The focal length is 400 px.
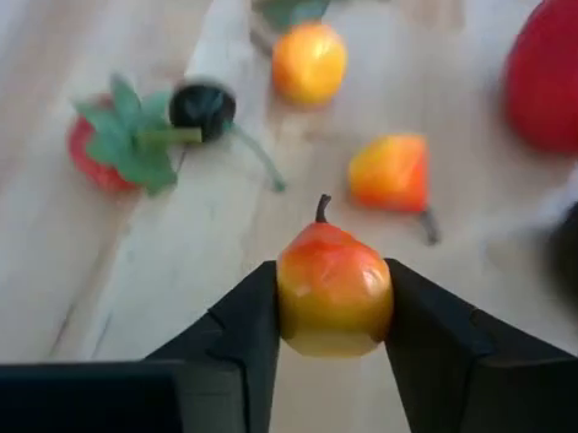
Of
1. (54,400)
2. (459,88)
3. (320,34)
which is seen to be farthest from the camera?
(459,88)

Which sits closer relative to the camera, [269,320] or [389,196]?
[269,320]

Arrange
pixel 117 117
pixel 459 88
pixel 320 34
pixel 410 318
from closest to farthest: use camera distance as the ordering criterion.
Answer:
pixel 410 318, pixel 117 117, pixel 320 34, pixel 459 88

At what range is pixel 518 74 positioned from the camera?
16.9 cm

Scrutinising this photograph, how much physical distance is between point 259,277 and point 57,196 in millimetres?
96

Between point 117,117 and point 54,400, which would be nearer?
point 54,400

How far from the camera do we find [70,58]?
0.170 m

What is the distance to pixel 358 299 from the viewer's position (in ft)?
0.287

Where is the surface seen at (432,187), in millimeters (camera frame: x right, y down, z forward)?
(62, -13, 171)

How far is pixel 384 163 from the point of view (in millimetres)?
143

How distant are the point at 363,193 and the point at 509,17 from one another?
0.547ft

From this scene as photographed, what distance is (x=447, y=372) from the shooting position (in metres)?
0.066

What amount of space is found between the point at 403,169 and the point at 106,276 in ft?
0.362

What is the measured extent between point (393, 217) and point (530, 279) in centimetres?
6.2

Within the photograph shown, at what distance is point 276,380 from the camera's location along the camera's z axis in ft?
0.432

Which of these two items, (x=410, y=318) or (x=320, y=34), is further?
(x=320, y=34)

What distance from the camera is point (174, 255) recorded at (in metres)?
0.143

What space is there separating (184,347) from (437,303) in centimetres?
4.7

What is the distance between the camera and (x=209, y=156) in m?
0.161

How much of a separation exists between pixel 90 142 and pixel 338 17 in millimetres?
144

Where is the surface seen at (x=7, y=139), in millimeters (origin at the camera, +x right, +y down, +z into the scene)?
(-106, -29, 151)

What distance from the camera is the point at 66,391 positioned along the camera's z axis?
3.4 centimetres

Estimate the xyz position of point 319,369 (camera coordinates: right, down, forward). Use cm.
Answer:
(1.1, 5.2, 13.5)
